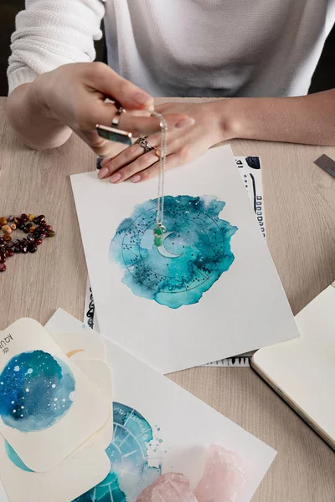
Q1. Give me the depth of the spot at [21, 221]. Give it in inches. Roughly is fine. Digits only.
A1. 40

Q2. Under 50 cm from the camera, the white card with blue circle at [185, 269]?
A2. no

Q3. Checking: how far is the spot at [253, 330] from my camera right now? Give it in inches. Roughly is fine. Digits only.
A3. 37

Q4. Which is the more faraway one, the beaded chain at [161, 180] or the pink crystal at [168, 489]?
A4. beaded chain

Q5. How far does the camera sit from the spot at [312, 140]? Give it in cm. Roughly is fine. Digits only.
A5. 109

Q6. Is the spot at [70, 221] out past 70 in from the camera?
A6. no

